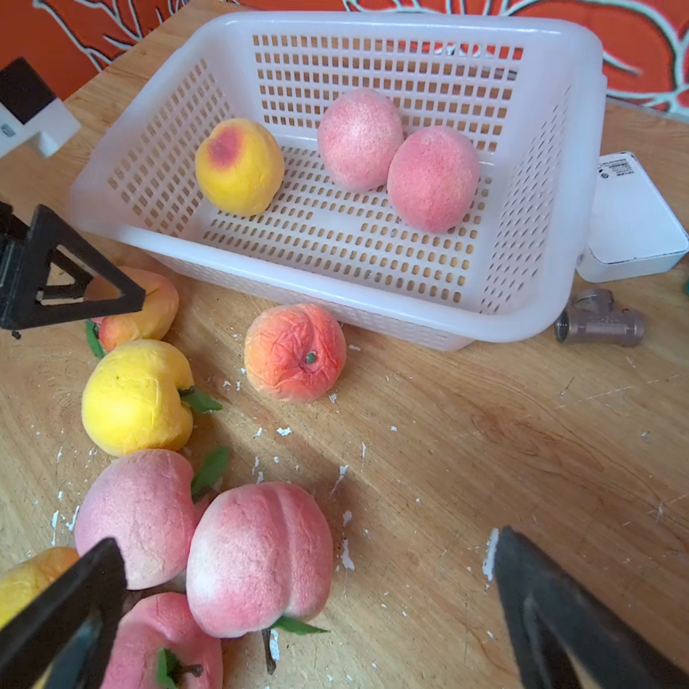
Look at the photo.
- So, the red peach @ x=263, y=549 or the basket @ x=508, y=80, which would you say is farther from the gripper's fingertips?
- The basket.
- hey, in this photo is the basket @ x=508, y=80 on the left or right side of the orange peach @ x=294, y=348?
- Right.
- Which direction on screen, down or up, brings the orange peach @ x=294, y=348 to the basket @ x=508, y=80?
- Up.
